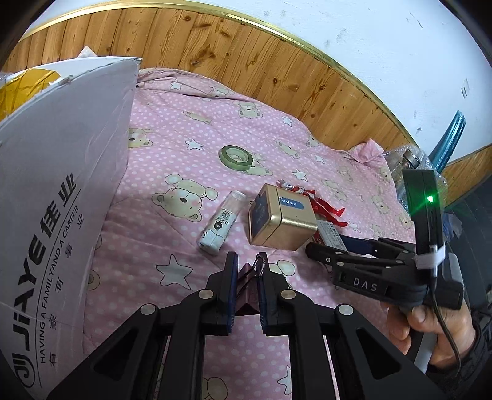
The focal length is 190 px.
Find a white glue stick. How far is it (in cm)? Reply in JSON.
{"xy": [212, 238], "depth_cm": 16.0}
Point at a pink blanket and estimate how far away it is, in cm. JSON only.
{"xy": [147, 257], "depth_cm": 13.2}
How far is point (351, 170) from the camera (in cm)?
45.0
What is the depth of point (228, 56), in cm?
30.5
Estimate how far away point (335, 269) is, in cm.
13.8
